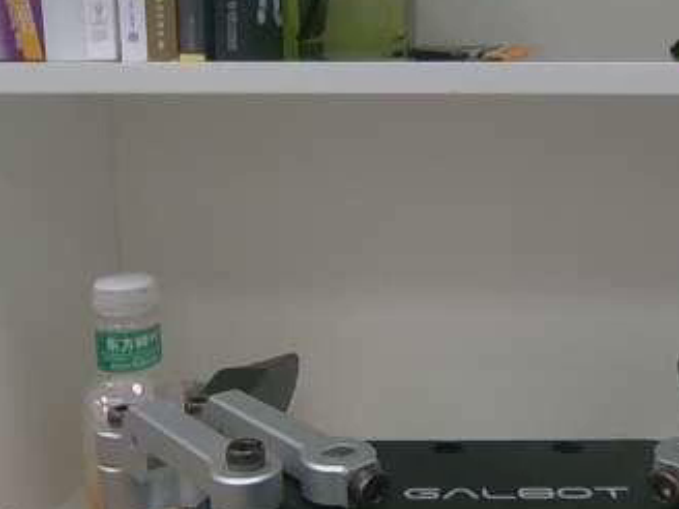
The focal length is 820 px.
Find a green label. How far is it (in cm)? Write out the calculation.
Pixel: (121, 348)
Edges: (96, 353), (159, 347)
Apparent size = sqrt((159 - 96)^2 + (353 - 347)^2) = 63 px
Actual size: about 4.0 cm
Distance = focal length * actual size / apparent size = 820 * 4.0 / 63 = 52.1 cm
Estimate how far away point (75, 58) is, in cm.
53.4
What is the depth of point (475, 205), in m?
0.724
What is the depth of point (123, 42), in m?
0.527
